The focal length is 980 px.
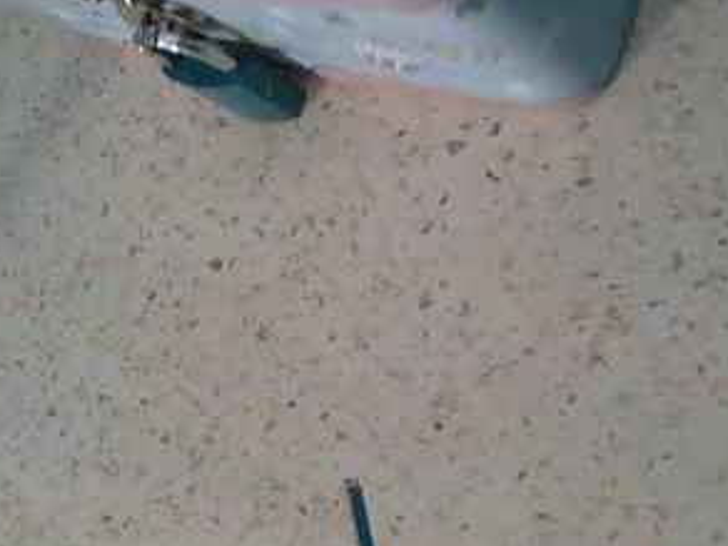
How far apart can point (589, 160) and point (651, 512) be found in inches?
2.81

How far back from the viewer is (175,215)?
0.262m

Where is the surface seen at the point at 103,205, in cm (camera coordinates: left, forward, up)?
(7.2, 27.9, 1.8)

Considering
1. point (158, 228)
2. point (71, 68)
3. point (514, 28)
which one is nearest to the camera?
point (514, 28)

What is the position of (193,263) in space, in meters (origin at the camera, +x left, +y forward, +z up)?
(0.044, 0.256, 0.002)

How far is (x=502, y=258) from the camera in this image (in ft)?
0.679

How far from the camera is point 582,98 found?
201 mm

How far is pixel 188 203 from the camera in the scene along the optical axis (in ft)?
0.855

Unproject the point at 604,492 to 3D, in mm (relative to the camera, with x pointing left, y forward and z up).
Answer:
(-47, 185, -43)

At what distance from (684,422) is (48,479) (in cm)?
17.9

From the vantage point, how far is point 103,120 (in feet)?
0.932

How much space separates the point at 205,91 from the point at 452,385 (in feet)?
0.289

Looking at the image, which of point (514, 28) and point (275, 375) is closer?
point (514, 28)

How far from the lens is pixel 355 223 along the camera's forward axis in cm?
23.0

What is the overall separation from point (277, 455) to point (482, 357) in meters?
0.058

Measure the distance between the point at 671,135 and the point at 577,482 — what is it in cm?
7.0

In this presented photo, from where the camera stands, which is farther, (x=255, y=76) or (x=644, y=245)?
(x=255, y=76)

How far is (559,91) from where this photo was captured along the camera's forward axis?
19.4 cm

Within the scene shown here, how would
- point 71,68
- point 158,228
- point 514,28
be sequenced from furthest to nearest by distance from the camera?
point 71,68, point 158,228, point 514,28

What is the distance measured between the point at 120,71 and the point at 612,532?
0.186m

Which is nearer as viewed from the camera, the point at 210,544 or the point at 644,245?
the point at 644,245

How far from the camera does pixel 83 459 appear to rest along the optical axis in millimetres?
267

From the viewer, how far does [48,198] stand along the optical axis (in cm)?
29.2
